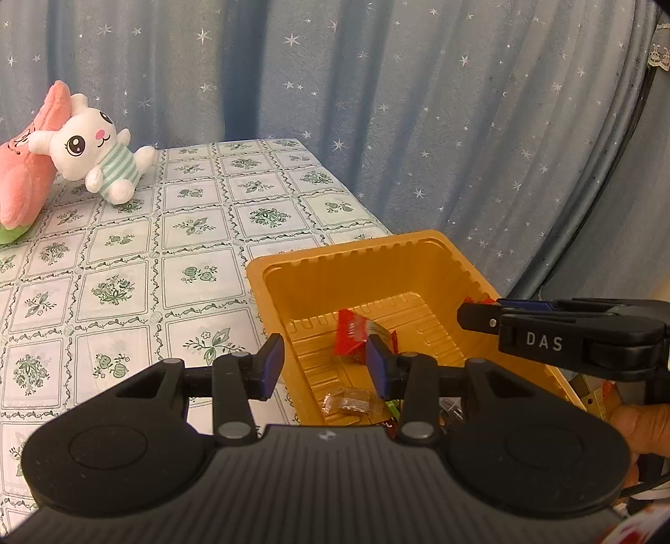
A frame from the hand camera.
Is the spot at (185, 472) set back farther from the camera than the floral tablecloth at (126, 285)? no
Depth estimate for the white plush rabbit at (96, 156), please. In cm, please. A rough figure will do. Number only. 33
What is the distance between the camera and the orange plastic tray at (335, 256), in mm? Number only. 286
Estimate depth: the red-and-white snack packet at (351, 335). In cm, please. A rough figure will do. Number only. 25
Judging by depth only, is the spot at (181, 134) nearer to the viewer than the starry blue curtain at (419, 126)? yes
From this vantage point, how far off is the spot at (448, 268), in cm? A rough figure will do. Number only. 32
